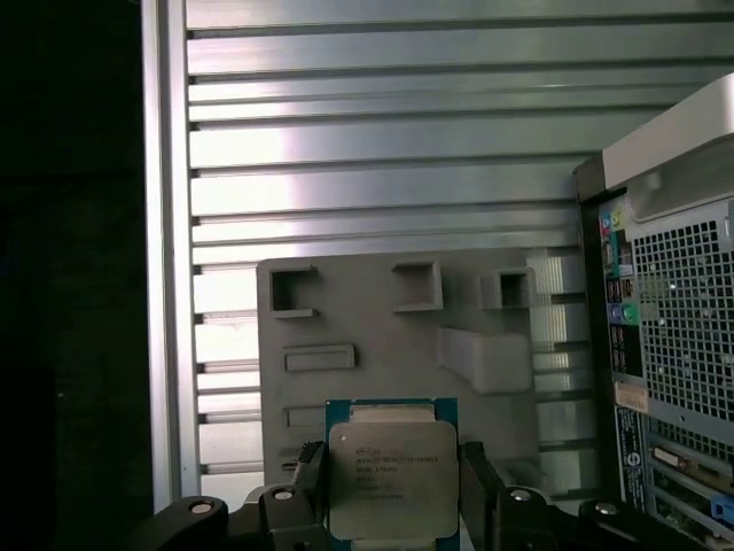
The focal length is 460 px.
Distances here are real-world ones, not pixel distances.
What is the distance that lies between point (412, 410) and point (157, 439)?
0.912 feet

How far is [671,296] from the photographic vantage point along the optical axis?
0.284 m

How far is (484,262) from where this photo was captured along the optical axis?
368 mm

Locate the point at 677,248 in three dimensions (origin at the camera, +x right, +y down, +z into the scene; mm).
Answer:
(192, -20, 277)

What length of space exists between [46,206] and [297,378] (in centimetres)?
116.3

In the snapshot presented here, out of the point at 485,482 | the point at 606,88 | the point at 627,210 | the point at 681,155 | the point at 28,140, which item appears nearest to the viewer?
the point at 485,482

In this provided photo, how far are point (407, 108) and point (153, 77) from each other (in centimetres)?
21.3

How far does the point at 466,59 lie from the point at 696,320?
0.872 feet

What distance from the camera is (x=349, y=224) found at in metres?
0.373

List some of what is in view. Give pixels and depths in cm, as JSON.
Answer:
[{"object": "computer case", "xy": [677, 346], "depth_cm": 28.3}, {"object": "grey fixture plate", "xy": [379, 323], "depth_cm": 36.2}, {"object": "cpu", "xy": [390, 475], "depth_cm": 15.0}]

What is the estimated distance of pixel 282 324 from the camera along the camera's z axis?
361mm

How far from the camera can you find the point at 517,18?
1.264 feet

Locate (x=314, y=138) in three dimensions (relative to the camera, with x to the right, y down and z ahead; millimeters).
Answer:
(-42, -119, 376)

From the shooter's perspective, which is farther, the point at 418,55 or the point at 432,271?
the point at 418,55

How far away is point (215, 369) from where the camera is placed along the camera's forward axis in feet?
1.191

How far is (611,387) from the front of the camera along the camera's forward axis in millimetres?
352

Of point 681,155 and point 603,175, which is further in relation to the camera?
point 603,175

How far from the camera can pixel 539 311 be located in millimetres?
373
